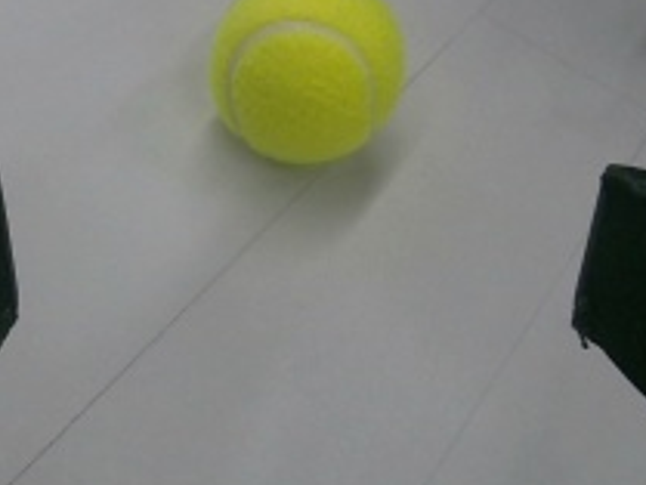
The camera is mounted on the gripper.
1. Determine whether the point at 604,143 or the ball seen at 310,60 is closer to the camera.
the ball seen at 310,60
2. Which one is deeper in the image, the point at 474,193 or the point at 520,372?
the point at 474,193
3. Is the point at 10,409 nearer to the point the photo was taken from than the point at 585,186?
yes
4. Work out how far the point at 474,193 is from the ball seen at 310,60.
9.3 cm
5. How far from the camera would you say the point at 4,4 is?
27.0 cm
